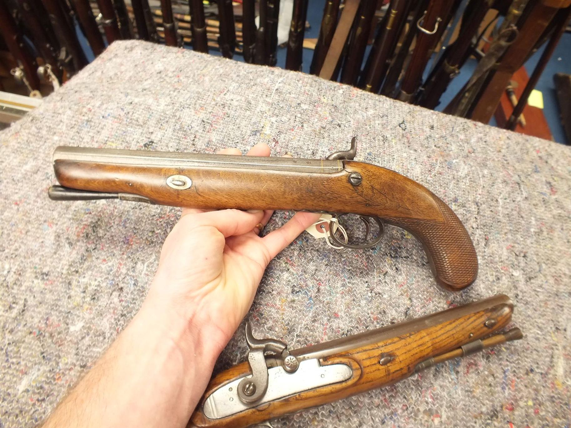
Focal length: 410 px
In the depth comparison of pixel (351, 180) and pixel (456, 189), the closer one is pixel (351, 180).
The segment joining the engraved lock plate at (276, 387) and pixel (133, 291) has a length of 17.3 centimeters.
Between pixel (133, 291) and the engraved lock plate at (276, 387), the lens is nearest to the engraved lock plate at (276, 387).
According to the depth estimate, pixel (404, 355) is 33.5 centimeters from the camera.
